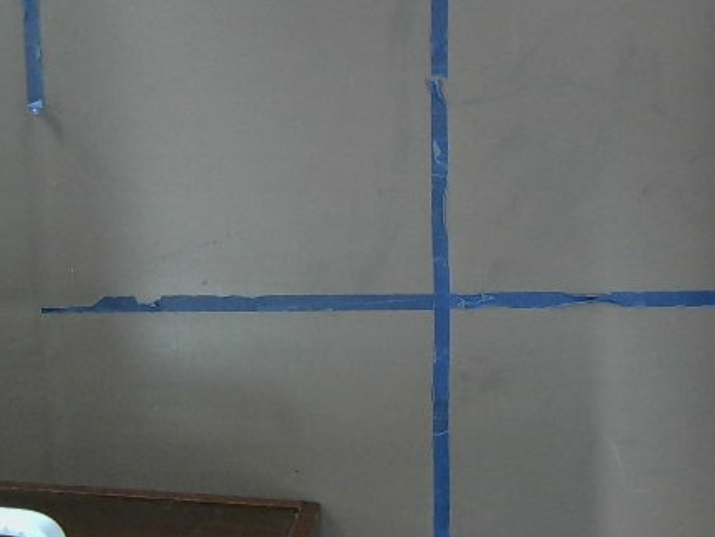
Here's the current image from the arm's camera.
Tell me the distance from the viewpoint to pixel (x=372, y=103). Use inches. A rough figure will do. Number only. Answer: 19
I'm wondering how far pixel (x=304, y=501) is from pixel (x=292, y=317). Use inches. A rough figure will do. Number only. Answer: 5
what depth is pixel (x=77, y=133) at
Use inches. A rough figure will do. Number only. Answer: 19
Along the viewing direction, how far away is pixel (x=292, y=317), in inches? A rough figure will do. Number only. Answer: 19
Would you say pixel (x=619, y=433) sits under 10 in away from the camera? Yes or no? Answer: no
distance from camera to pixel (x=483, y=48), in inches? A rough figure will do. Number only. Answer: 18
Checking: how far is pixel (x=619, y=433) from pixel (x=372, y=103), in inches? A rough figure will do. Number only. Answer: 10
